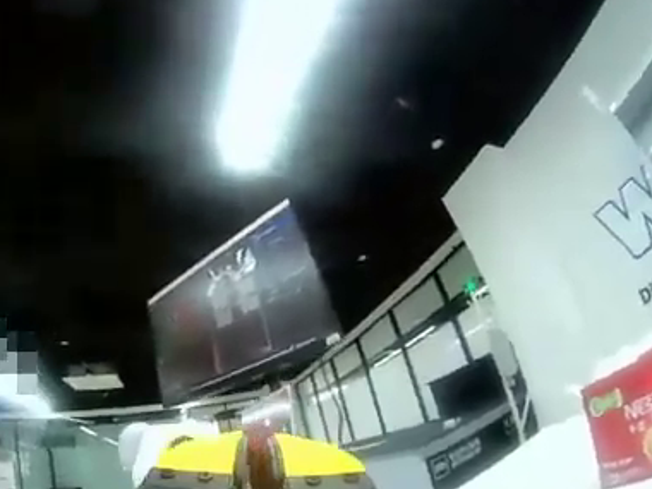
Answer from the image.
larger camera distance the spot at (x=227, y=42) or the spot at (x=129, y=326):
the spot at (x=129, y=326)
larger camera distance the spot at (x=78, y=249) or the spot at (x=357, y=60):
the spot at (x=78, y=249)
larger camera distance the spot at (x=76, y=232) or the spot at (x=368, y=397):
the spot at (x=368, y=397)
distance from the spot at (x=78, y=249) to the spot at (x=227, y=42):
1.92 m
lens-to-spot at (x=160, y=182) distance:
2.17 m
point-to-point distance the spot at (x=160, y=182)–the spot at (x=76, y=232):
0.80 m
